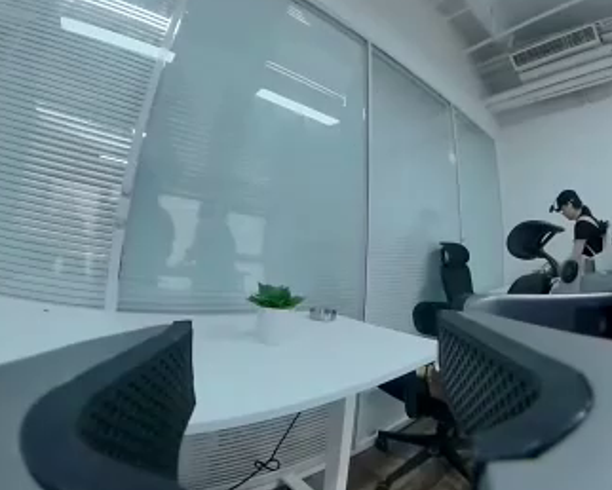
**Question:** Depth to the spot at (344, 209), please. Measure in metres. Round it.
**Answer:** ~1.3 meters

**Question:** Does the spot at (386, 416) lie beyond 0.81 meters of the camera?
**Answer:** Yes

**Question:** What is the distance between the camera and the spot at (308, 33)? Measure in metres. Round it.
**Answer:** ~1.2 meters

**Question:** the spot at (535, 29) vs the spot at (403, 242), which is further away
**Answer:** The spot at (535, 29)

